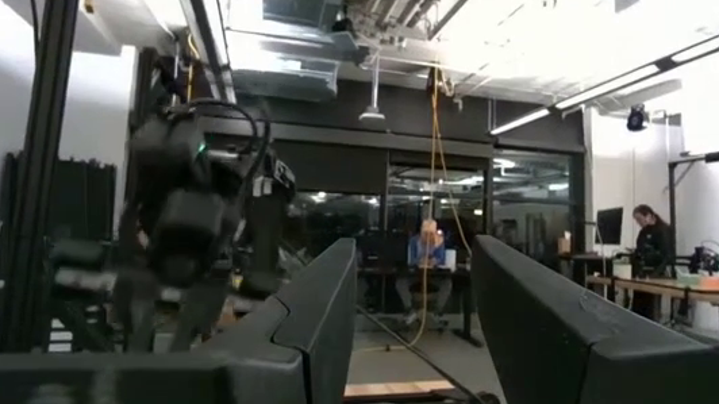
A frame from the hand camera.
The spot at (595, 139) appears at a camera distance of 489.9 centimeters.
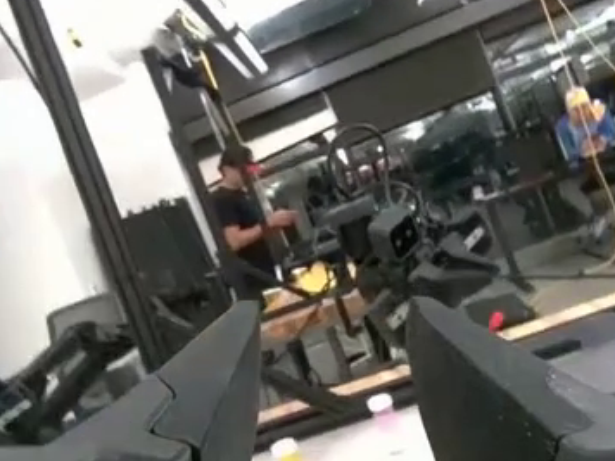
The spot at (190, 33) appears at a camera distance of 378.4 centimeters.
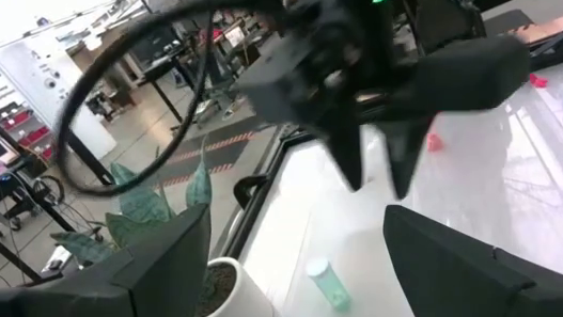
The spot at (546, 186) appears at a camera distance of 37.3 centimeters.
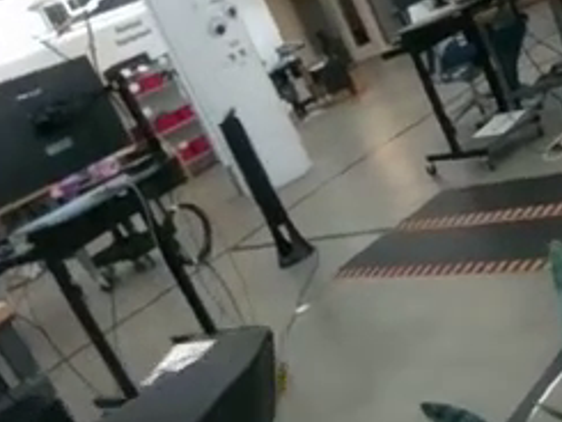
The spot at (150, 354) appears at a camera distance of 361.6 centimeters.
